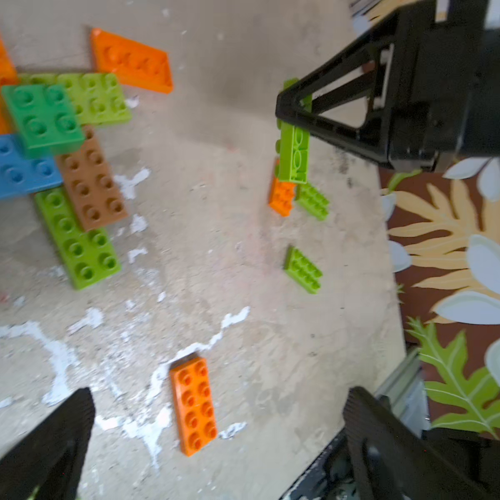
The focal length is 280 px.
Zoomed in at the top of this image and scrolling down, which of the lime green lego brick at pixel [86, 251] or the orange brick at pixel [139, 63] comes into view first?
The orange brick.

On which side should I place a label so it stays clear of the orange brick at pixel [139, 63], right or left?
Right.

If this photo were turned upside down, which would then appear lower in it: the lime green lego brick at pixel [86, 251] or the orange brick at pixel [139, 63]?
The orange brick.

